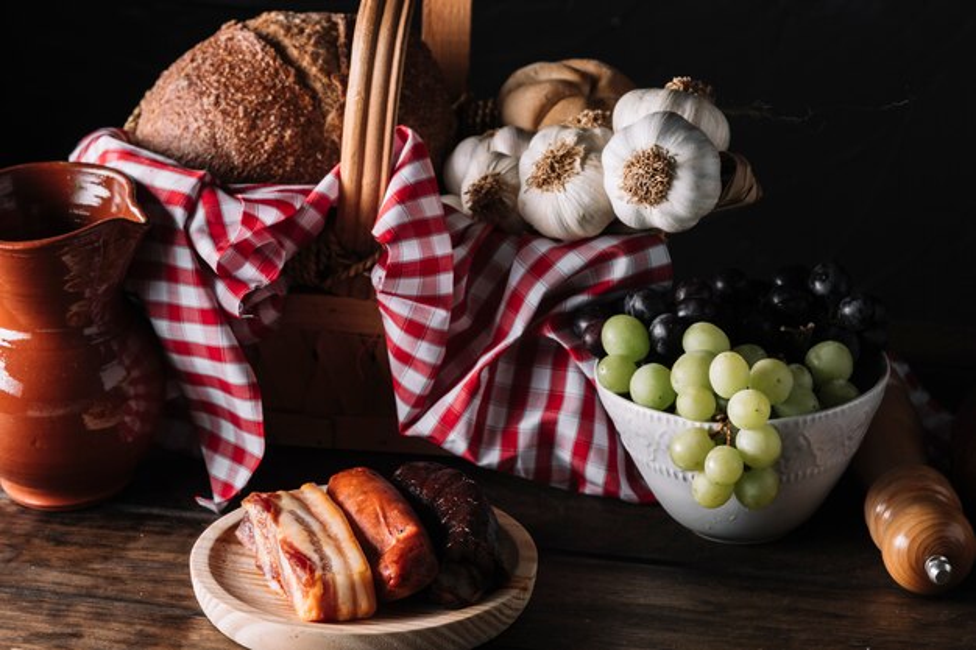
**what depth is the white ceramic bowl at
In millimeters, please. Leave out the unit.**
1045

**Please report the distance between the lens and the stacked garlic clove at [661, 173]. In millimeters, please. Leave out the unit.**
1067

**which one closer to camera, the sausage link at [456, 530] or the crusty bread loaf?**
sausage link

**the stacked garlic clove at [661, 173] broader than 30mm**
Yes

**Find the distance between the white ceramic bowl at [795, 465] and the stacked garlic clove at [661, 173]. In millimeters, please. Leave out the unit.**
171

